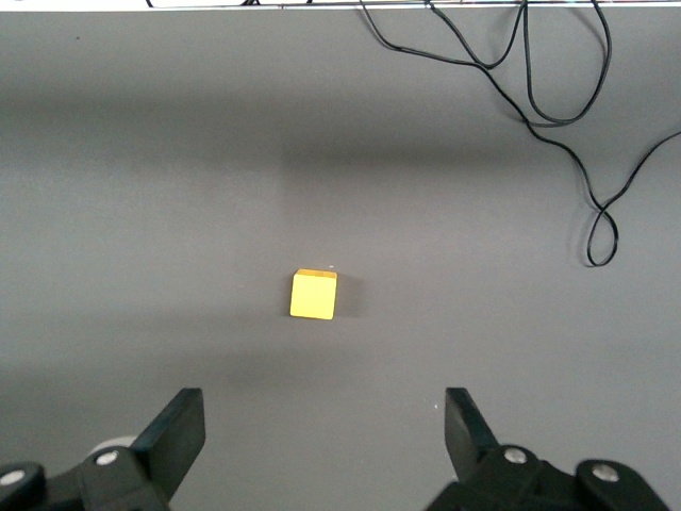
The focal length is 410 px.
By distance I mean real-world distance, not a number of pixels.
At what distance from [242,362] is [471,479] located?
48.5cm

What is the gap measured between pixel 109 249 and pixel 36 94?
0.706ft

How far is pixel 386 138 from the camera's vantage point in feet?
1.706

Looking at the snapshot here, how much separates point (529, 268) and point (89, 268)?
1.882 feet

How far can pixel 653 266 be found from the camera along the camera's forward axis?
531 millimetres

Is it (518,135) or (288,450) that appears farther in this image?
(288,450)

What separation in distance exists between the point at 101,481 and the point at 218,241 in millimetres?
453

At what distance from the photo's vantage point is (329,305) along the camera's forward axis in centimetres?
48.7

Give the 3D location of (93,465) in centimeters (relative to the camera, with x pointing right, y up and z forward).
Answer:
(-6.3, -5.3, 10.3)

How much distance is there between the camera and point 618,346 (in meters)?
0.541

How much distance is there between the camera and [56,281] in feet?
1.763

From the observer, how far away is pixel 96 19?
1.678 ft

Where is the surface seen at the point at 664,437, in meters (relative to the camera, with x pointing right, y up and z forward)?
(0.433, -0.243, 0.551)

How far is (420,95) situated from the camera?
20.30 inches

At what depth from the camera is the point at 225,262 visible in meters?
0.534

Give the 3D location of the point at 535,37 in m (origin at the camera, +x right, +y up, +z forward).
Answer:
(0.240, 0.274, 0.509)

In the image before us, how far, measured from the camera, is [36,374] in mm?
548

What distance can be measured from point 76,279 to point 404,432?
0.482m

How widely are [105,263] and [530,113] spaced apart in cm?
57.9
